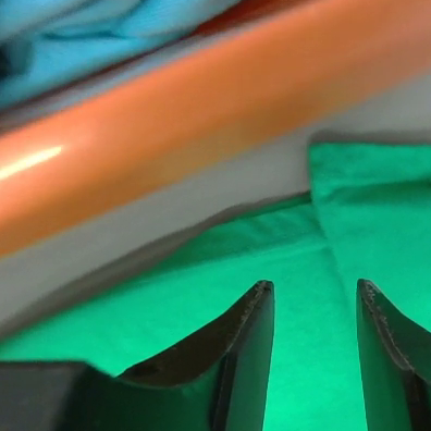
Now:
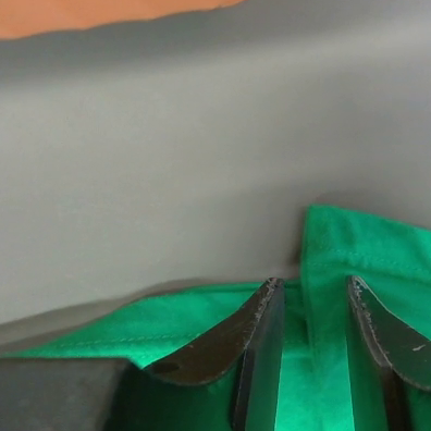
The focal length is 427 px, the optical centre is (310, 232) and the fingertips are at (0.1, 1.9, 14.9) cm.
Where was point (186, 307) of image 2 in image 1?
[238, 229]
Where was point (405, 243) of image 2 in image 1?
[384, 162]
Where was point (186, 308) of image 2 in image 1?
[238, 230]
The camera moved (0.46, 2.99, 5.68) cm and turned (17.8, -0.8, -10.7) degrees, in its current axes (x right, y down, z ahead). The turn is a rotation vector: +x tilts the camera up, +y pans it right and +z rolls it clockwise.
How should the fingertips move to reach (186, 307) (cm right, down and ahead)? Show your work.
Same point in image 1: (238, 229)
Lens distortion: small
Corrected for the turn = (238, 229) rotated by (-17.8, 0.8, 10.7) degrees = (230, 351)
Parallax in x = 230 - 186 = 44 px
Pixels from centre = 230 - 310 = -80 px
Depth = (focal length * move right - pixels from centre * move ahead) / parallax = (427 * 0.46 - (-80) * 5.68) / 44 = (196.42 - (-454.4)) / 44 = 650.82 / 44 = 14.8 cm
Right of the camera = (x - centre x) * depth / focal length = (186 - 310) * 14.8 / 427 = -4.3 cm
Down from the camera = (y - centre y) * depth / focal length = (307 - 232) * 14.8 / 427 = 2.6 cm
From the fingertips = (right, down, depth) - fingertips = (-4.3, 2.6, 14.8) - (0.1, 1.9, 14.9) = (-4.4, 0.7, -0.1) cm
Between the fingers? maybe
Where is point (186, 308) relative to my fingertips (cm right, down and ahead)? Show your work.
Same point in image 1: (238, 230)
Lens distortion: small
Corrected for the turn = (238, 230) rotated by (-17.8, 0.8, 10.7) degrees = (230, 352)
Parallax in x = 230 - 186 = 44 px
Pixels from centre = 230 - 310 = -80 px
Depth = (focal length * move right - pixels from centre * move ahead) / parallax = (427 * 0.46 - (-80) * 5.68) / 44 = (196.42 - (-454.4)) / 44 = 650.82 / 44 = 14.8 cm
Right of the camera = (x - centre x) * depth / focal length = (186 - 310) * 14.8 / 427 = -4.3 cm
Down from the camera = (y - centre y) * depth / focal length = (308 - 232) * 14.8 / 427 = 2.6 cm
From the fingertips = (right, down, depth) - fingertips = (-4.3, 2.6, 14.8) - (0.1, 1.9, 14.9) = (-4.4, 0.7, -0.1) cm
Between the fingers? maybe
